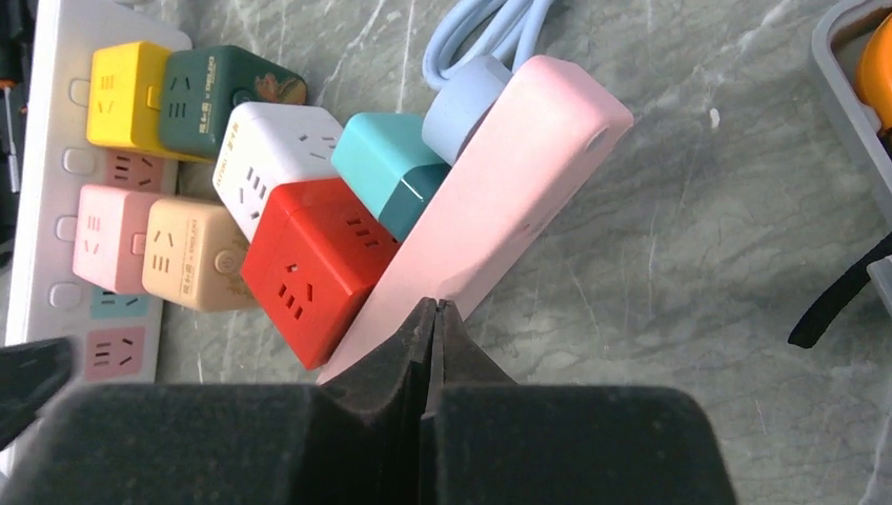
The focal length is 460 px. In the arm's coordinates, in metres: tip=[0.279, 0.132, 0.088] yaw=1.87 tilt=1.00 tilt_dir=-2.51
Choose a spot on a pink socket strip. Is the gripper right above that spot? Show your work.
Pink socket strip: at (555, 125)
Going straight down, the gripper lands at: (519, 296)
Gap right in the image ≈ 0.044 m
Gap up in the image ≈ 0.049 m
Image right, in the arm's axes = (cos(yaw), sin(yaw)) = (cos(1.87), sin(1.87)) = (-0.295, 0.956)
Image up, in the arm's axes = (-sin(yaw), cos(yaw)) = (-0.956, -0.295)
Move = gap right * image right + gap up * image up = 0.044 * (-0.295, 0.956) + 0.049 * (-0.956, -0.295) = (-0.060, 0.028) m
New position = tip + move = (0.279, 0.132) + (-0.060, 0.028) = (0.219, 0.160) m
Distance to move = sqrt((-0.060)^2 + 0.028^2) = 0.066 m
Lined up (within 0.02 m)? 0.066 >= 0.02, so no
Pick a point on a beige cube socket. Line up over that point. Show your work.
Beige cube socket: at (196, 242)
Going straight down, the gripper lands at: (519, 296)
Gap right in the image ≈ -0.152 m
Gap up in the image ≈ 0.027 m
Image right, in the arm's axes = (cos(yaw), sin(yaw)) = (cos(1.87), sin(1.87)) = (-0.295, 0.956)
Image up, in the arm's axes = (-sin(yaw), cos(yaw)) = (-0.956, -0.295)
Move = gap right * image right + gap up * image up = -0.152 * (-0.295, 0.956) + 0.027 * (-0.956, -0.295) = (0.019, -0.153) m
New position = tip + move = (0.279, 0.132) + (0.019, -0.153) = (0.298, -0.021) m
Distance to move = sqrt(0.019^2 + (-0.153)^2) = 0.154 m
Lined up to begin with (within 0.02 m)? 0.154 >= 0.02, so no
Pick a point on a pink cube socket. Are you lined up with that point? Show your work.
Pink cube socket: at (113, 209)
Going straight down, the gripper lands at: (519, 296)
Gap right in the image ≈ -0.215 m
Gap up in the image ≈ 0.047 m
Image right, in the arm's axes = (cos(yaw), sin(yaw)) = (cos(1.87), sin(1.87)) = (-0.295, 0.956)
Image up, in the arm's axes = (-sin(yaw), cos(yaw)) = (-0.956, -0.295)
Move = gap right * image right + gap up * image up = -0.215 * (-0.295, 0.956) + 0.047 * (-0.956, -0.295) = (0.018, -0.219) m
New position = tip + move = (0.279, 0.132) + (0.018, -0.219) = (0.297, -0.087) m
Distance to move = sqrt(0.018^2 + (-0.219)^2) = 0.220 m
Lined up (within 0.02 m)? 0.220 >= 0.02, so no
